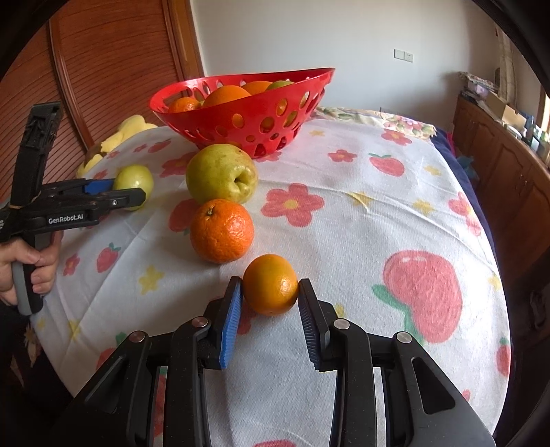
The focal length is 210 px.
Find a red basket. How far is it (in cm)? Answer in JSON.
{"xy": [213, 117], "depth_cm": 16.6}
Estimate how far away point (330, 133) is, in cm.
29.0
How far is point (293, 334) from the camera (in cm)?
11.6
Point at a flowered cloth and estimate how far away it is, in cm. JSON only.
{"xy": [344, 213], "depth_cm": 17.8}
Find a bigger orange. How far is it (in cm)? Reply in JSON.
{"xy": [222, 230], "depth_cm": 13.0}
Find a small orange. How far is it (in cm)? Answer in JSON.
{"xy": [271, 284], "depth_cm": 10.7}
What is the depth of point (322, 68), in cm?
22.9
